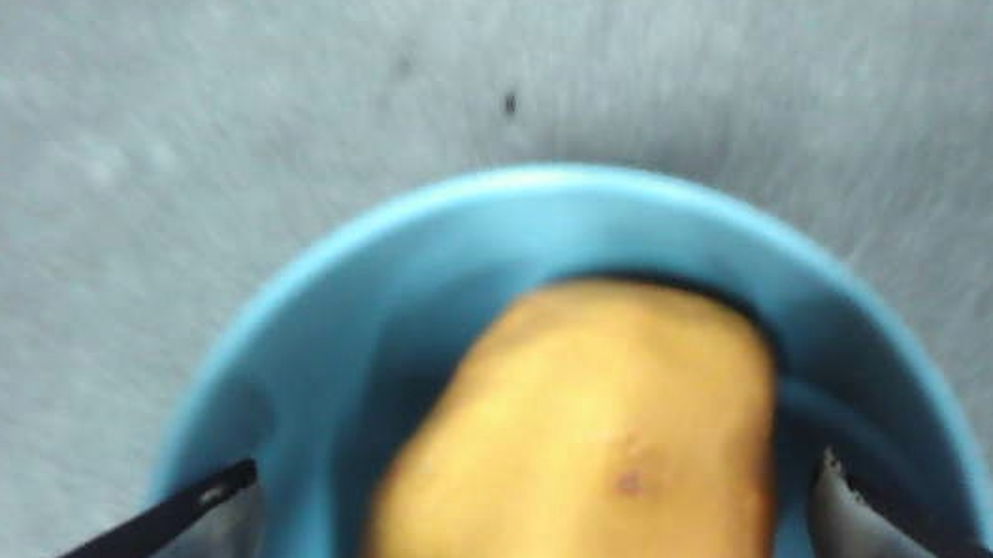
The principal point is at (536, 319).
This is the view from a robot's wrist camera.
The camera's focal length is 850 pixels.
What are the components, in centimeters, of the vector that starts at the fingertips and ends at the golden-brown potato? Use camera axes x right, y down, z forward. 0.5, 0.1, -1.7
